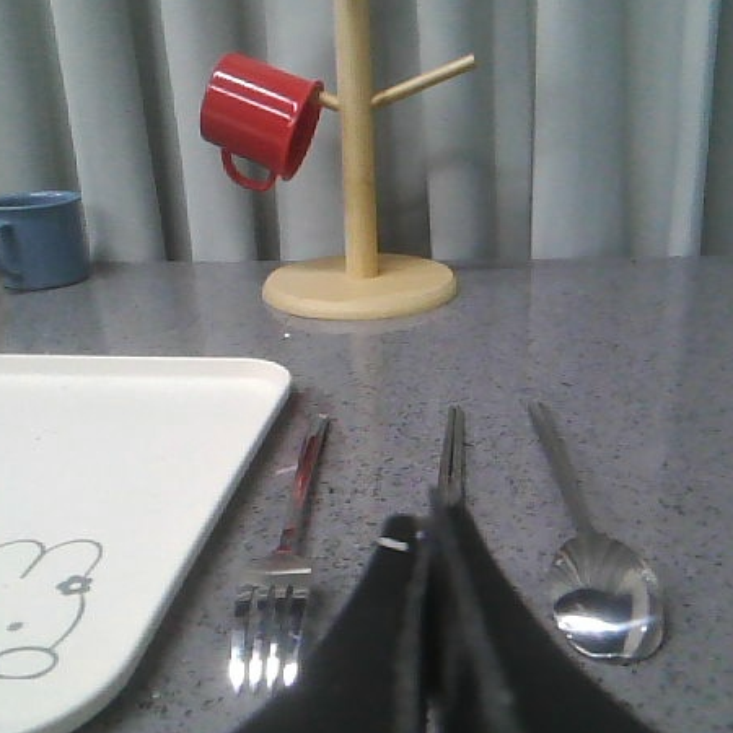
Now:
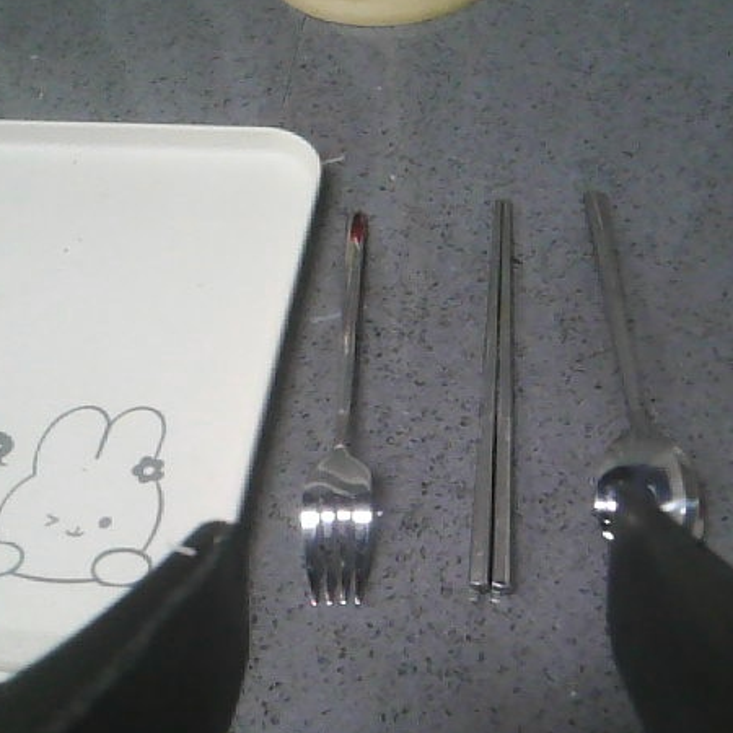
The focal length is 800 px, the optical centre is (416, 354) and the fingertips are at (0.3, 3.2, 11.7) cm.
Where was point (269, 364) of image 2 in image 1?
[216, 505]
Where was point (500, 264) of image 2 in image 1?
[452, 442]
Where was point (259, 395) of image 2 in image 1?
[202, 527]
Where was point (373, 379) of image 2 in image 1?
[323, 521]
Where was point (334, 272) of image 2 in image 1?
[294, 452]
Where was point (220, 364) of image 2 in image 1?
[169, 509]
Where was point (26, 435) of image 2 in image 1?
out of view
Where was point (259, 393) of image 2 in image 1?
[202, 526]
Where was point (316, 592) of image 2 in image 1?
[239, 683]
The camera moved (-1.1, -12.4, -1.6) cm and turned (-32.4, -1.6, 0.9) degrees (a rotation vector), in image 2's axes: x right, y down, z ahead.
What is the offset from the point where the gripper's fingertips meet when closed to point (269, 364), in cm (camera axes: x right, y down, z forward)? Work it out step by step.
Same point in image 1: (216, 505)
Lens distortion: small
Without the rotation = (216, 505) rotated by (32.4, 1.6, -0.9) degrees = (228, 39)
Parallax in y = 39 − 364 = -325 px
Pixels from centre = 39 − 354 = -315 px
Depth = (focal length × move down − pixels from centre × move ahead) / parallax = (800 × (-12.4) − (-315) × (-1.6)) / (-325) = (-9920 − 504) / (-325) = -10424 / (-325) = 32.1 cm
Right of the camera = (x − centre x) × depth / focal length = (269 − 416) × 32.1 / 800 = -5.9 cm
Down from the camera = (y − centre y) × depth / focal length = (364 − 354) × 32.1 / 800 = 0.4 cm
Offset = (right, down, depth) − fingertips = (-5.9, 0.4, 32.1) − (0.3, 3.2, 11.7) = (-6.2, -2.8, 20.4) cm
Between the fingers? no
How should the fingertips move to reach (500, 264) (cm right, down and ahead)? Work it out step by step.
Same point in image 1: (452, 442)
Lens distortion: small
Without the rotation = (452, 442) rotated by (32.4, 1.6, -0.9) degrees = (478, -39)
Parallax in y = -39 − 264 = -303 px
Pixels from centre = -39 − 354 = -393 px
Depth = (focal length × move down − pixels from centre × move ahead) / parallax = (800 × (-12.4) − (-393) × (-1.6)) / (-303) = (-9920 − 628.8) / (-303) = -10548.8 / (-303) = 34.8 cm
Right of the camera = (x − centre x) × depth / focal length = (500 − 416) × 34.8 / 800 = 3.7 cm
Down from the camera = (y − centre y) × depth / focal length = (264 − 354) × 34.8 / 800 = -3.9 cm
Offset = (right, down, depth) − fingertips = (3.7, -3.9, 34.8) − (0.3, 3.2, 11.7) = (3.4, -7.1, 23.1) cm
Between the fingers? no
